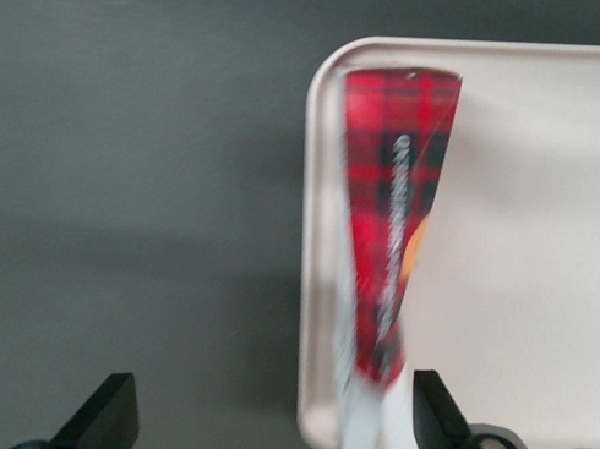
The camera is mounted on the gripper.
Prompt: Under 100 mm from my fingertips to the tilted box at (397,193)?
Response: yes

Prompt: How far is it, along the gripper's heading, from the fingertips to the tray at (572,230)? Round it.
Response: 13 cm

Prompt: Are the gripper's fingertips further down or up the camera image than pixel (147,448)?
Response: up

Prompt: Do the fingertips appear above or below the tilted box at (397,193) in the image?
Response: below

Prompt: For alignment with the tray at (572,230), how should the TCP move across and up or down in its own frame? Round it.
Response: right 17 cm and up 3 cm

